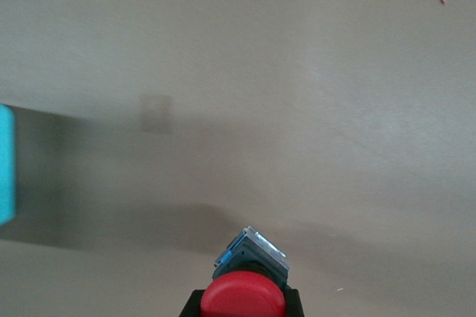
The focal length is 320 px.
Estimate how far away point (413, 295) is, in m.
0.28
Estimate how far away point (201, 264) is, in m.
0.28
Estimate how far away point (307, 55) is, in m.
0.24
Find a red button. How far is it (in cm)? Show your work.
Location: (242, 303)
Edges: (201, 314), (284, 314)
Size in pixels = 284 - 201 = 83 px
Actual size ≈ 3.7 cm
Distance = focal length * actual size / size in pixels = 320 * 3.7 / 83 = 14.3 cm
